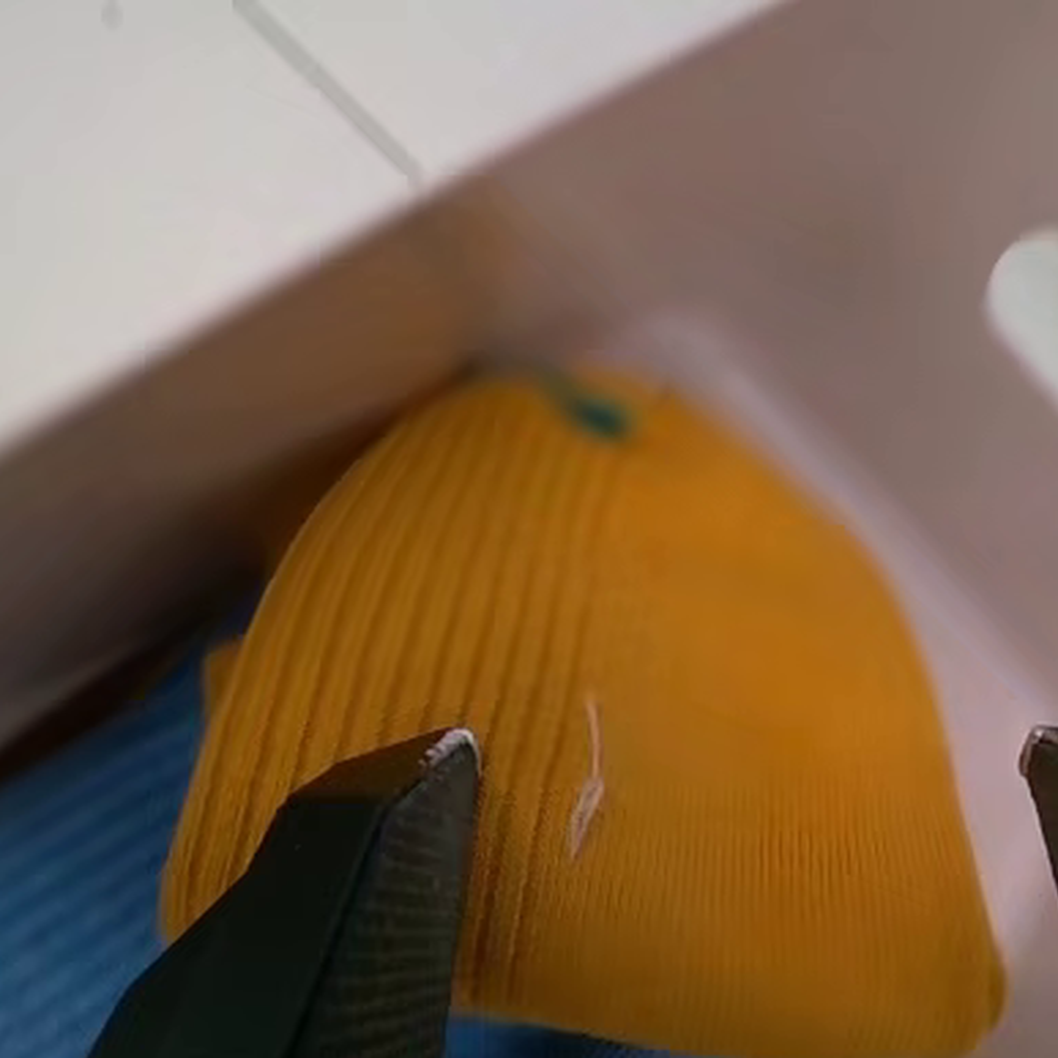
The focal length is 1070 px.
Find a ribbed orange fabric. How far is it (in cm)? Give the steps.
Pixel: (526, 575)
Edges: (252, 621), (955, 798)
Apparent size = √((955 − 252)² + (798 − 621)²) = 725 px
Actual size ≈ 8.5 cm
Depth = focal length × actual size ÷ apparent size = 1070 × 8.5 ÷ 725 = 12.5 cm
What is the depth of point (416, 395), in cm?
15.0
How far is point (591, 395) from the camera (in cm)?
14.8
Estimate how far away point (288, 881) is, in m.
0.069
